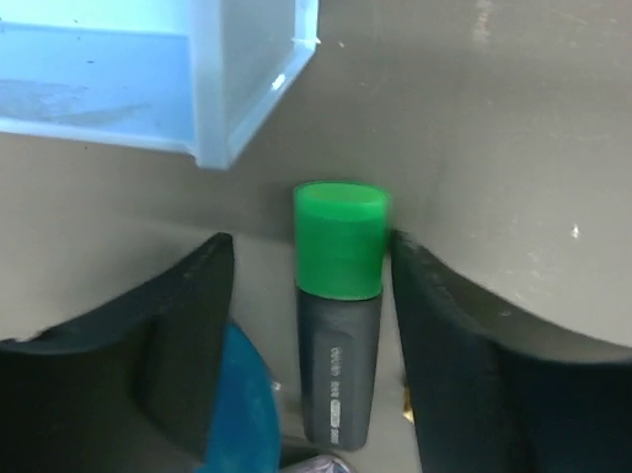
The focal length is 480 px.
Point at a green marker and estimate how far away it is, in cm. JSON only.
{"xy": [341, 216], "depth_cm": 13.3}
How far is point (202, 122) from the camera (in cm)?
6.3
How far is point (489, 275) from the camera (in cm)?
15.0
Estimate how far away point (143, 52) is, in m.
0.115
